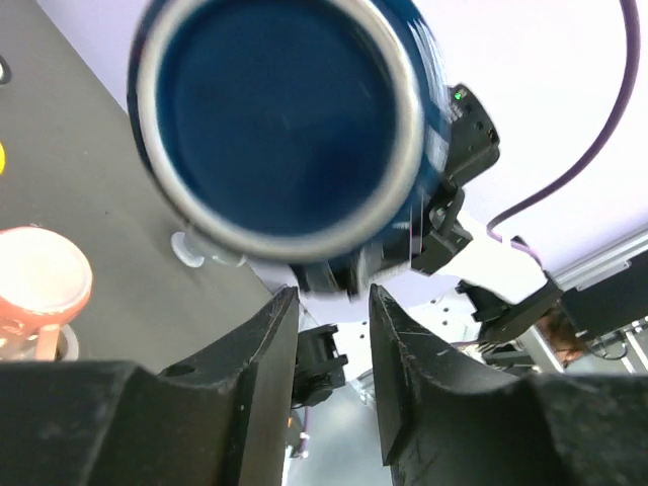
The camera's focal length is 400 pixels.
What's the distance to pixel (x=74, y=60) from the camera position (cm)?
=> Roughly 65.7 cm from the viewpoint.
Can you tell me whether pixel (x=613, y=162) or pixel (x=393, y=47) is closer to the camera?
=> Closer: pixel (x=393, y=47)
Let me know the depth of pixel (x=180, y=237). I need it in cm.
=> 62.7 cm.
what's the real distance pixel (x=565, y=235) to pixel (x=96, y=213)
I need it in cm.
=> Just about 80.7 cm.
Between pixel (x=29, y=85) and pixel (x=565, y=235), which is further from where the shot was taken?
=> Pixel (x=565, y=235) is the more distant one.
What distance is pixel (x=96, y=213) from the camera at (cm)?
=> Approximately 51.2 cm.
